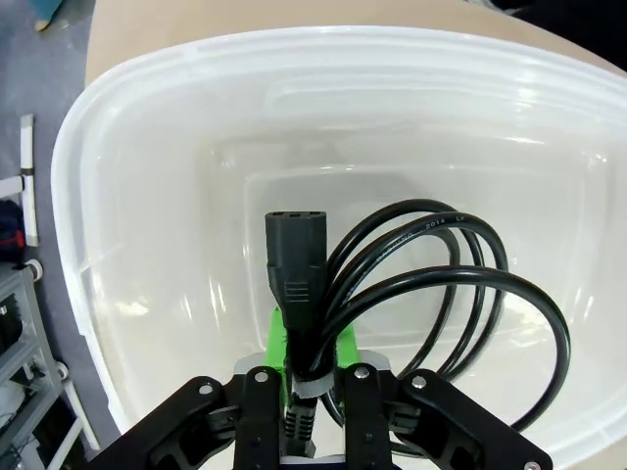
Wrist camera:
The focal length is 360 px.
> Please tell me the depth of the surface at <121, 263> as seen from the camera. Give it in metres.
About 0.129 metres from the camera.
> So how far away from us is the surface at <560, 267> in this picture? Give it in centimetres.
I'd say 22.7 centimetres.
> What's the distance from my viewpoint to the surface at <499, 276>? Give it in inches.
Roughly 4.9 inches.
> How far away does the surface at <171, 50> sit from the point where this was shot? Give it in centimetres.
8.2 centimetres or so.
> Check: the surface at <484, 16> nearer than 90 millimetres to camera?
nope
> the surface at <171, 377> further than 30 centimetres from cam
nope
